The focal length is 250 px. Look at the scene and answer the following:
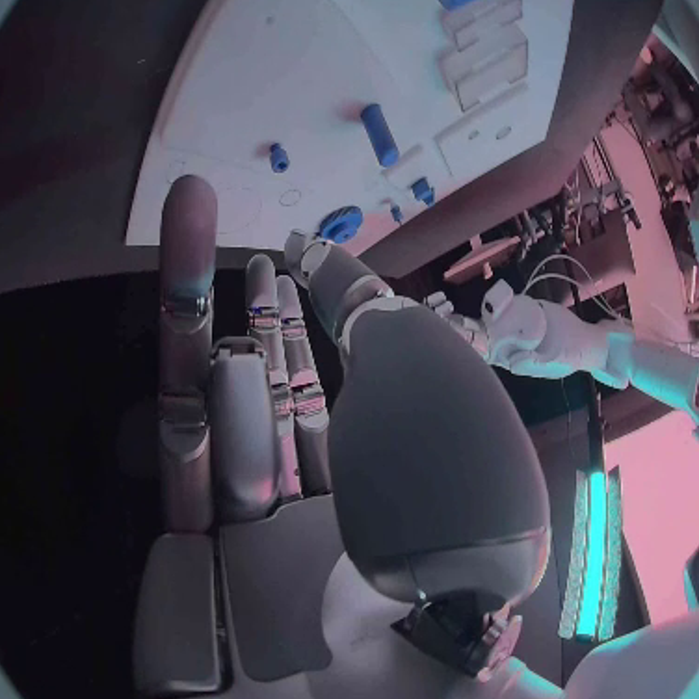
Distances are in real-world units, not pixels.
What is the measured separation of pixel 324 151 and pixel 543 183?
1.943 feet

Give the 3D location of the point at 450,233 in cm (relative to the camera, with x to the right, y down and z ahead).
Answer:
(26.8, -24.6, 60.2)

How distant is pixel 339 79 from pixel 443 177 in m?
0.224

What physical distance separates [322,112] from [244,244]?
0.537 feet

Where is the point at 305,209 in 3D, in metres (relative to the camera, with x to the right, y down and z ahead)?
(-0.049, -0.127, 0.263)

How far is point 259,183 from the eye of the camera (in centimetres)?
19.2

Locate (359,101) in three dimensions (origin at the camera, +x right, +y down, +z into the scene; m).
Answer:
(0.008, -0.151, 0.154)

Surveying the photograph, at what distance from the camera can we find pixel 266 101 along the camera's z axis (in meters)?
0.125

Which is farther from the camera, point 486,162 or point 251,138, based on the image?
point 486,162

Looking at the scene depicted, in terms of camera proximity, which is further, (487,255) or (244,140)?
(487,255)

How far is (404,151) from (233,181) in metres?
0.172

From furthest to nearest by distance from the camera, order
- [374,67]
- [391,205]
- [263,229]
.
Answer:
[391,205] → [263,229] → [374,67]

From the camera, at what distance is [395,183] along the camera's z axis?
277 mm

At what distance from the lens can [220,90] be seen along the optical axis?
10.2 centimetres

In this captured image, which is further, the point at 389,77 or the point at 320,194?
the point at 320,194

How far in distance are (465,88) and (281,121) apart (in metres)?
0.143

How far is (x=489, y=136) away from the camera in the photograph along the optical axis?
0.227m

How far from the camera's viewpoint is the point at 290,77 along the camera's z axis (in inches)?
4.59

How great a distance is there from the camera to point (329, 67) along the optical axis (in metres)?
0.120

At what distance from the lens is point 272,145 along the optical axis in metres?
0.160

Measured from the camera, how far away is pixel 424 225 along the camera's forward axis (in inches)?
18.79

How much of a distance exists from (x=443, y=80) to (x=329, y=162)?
0.386 feet

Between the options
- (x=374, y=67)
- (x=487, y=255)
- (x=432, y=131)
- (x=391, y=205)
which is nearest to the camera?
(x=374, y=67)
